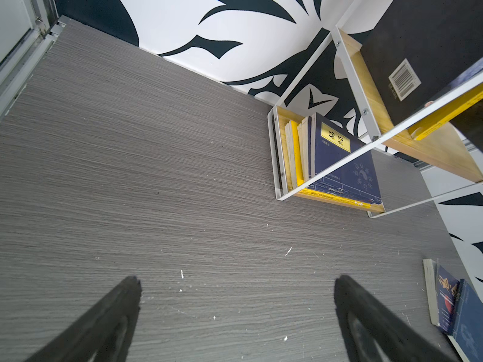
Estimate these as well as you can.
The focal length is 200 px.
Swiping the barcode away from the gripper: right or left, from the camera's view? Answer: Right.
To measure how far the barcode is from the gripper, holding the tape's zero end at the gripper, which way would the tape run as seen from the camera, left or right? Answer: Right.
